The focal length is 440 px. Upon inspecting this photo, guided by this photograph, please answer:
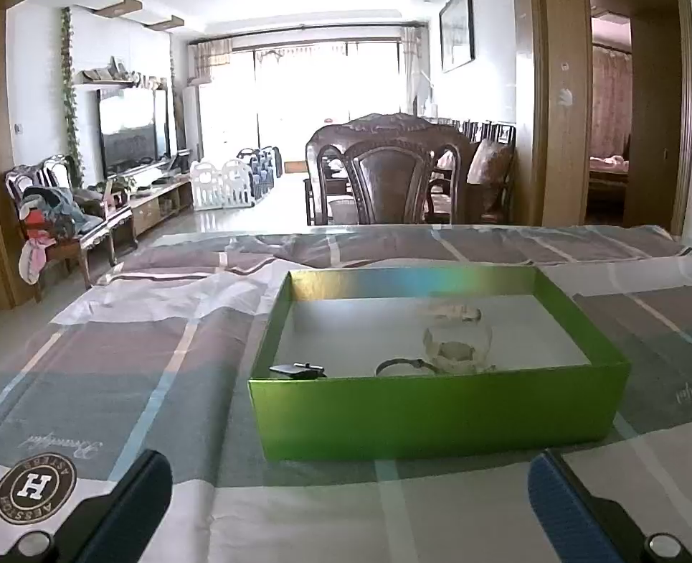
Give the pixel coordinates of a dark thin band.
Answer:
(401, 366)

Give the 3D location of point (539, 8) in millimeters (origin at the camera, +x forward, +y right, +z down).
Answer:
(1895, 1031, -1514)

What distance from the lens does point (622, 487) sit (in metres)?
0.249

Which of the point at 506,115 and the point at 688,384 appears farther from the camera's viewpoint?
the point at 506,115

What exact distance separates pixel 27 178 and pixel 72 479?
339.2 centimetres

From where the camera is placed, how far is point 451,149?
1.171 meters

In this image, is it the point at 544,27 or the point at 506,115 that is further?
the point at 506,115

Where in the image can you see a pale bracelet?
(455, 342)

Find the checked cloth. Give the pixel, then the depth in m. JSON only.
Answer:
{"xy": [319, 561], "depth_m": 0.222}

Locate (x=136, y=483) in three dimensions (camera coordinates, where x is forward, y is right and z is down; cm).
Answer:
(8.7, -4.9, 4.6)

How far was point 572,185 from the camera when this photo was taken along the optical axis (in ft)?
7.332

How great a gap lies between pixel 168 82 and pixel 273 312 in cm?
585.8

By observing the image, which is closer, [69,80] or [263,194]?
[69,80]

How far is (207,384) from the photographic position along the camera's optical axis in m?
0.395

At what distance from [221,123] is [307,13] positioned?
1896mm

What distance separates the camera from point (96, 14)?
3.329 m

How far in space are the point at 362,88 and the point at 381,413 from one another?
19.113 feet

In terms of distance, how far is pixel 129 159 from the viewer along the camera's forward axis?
4.329 metres

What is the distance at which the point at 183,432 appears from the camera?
0.333 m

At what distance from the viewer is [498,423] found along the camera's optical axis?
287 millimetres
